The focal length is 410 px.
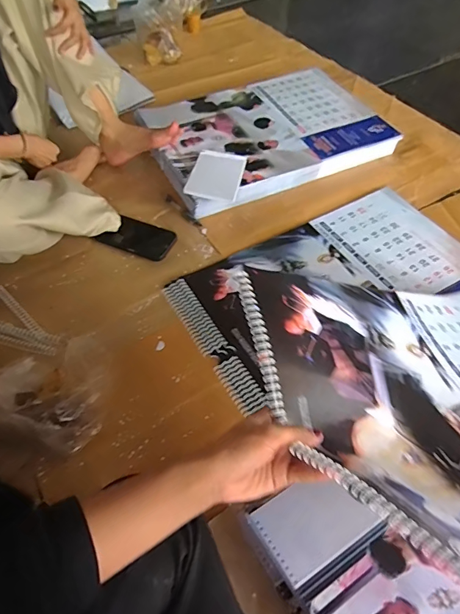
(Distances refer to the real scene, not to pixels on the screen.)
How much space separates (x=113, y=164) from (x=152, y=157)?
9.5 cm

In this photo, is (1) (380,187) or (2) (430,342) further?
(1) (380,187)

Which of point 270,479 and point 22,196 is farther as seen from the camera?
point 22,196

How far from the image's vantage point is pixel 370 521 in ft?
1.703

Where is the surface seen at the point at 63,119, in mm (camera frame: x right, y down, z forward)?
(-442, -496, 1087)

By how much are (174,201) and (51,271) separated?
0.308 metres

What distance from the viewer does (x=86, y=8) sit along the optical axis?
157.0cm

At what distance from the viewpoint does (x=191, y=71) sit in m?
1.350

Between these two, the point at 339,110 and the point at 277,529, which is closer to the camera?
the point at 277,529

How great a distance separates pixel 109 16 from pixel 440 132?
131.0cm

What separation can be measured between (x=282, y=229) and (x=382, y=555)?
597 mm

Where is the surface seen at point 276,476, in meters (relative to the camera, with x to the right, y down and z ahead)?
(0.044, 0.161, 0.385)

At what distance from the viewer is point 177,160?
933 millimetres

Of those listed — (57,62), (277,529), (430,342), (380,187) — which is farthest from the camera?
(380,187)

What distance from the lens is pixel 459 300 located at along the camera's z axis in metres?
0.735

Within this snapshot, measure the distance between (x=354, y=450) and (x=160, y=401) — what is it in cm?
33.2

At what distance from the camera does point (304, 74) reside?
117.7 centimetres

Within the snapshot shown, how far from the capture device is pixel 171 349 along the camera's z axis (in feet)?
2.299

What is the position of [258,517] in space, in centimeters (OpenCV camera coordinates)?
(3.7, 26.9, 51.4)

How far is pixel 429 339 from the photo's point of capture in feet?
2.013

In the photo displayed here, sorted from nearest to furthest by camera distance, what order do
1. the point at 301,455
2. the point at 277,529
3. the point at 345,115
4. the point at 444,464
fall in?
the point at 301,455
the point at 444,464
the point at 277,529
the point at 345,115

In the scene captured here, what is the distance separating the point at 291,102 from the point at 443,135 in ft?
1.302

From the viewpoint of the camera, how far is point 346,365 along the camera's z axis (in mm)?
469
